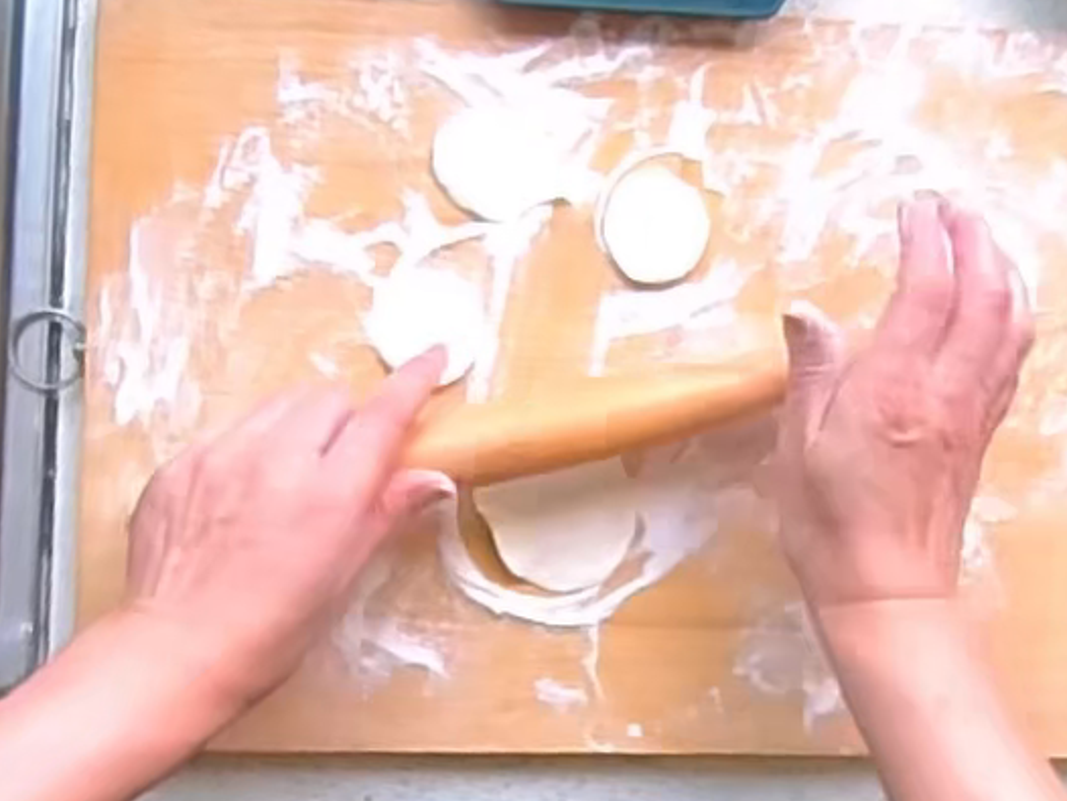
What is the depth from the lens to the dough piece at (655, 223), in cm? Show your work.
Opposite edges: (654, 158), (654, 288)
Actual size parallel to the image plane ~ 5.4 cm
Apparent size = 288 - 158 = 130 px
Focal length ~ 1270 px
Depth = focal length * actual size / apparent size = 1270 * 5.4 / 130 = 52.8 cm
